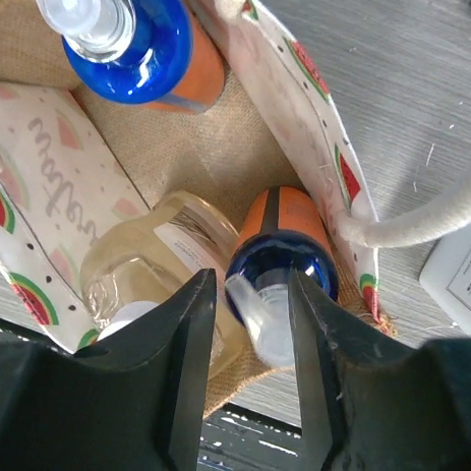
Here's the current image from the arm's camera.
<question>how far left-right is the white cap near (263,310) relative to the hand</question>
<answer>That's 0.2 in right.</answer>
<question>Guess how far the white cap near (263,310) is from the lens.</question>
<answer>It's roughly 6.3 in from the lens.</answer>
